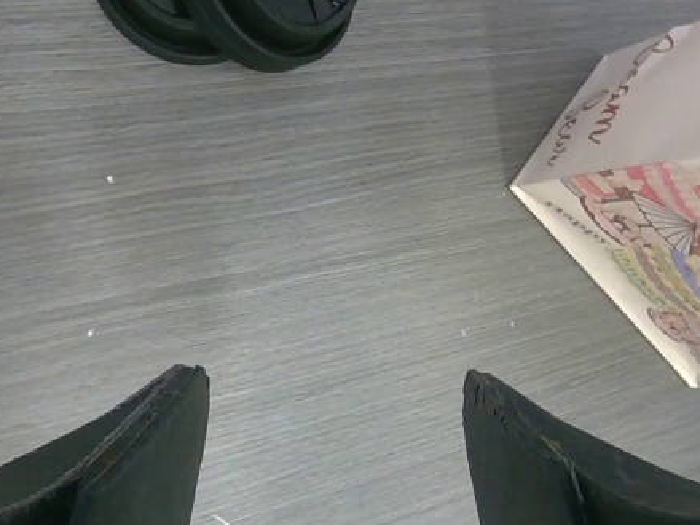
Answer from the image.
Would you say the paper bag seen at 694,173 is left or right of the gripper?
=> Right.
If the hand keeps moving straight where it points, how far until the fingertips are level with the paper bag seen at 694,173? (in cm)
=> 12.7 cm.
